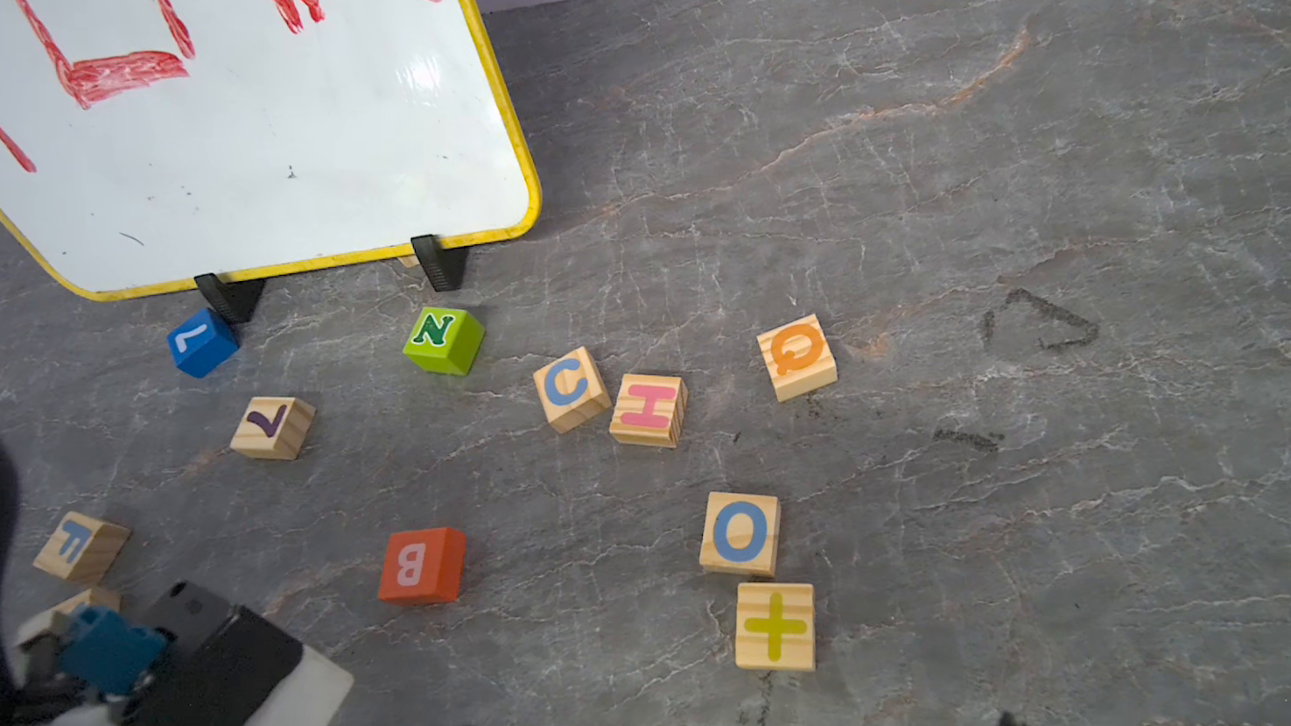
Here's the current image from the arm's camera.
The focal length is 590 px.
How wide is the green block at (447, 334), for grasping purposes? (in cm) Approximately 3.5 cm.
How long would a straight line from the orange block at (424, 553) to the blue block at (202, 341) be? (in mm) Approximately 225 mm.
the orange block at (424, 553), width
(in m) Approximately 0.036 m.
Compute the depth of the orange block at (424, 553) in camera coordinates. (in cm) Approximately 26.8 cm.
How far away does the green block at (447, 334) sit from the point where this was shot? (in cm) Approximately 31.4 cm.
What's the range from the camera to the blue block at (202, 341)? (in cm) Approximately 35.5 cm.
